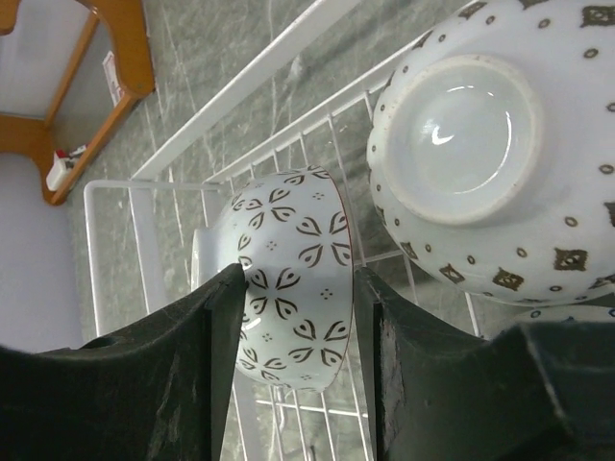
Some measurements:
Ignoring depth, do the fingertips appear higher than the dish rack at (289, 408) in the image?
Yes
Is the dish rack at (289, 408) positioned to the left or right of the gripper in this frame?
Left
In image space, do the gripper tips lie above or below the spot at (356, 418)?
Above
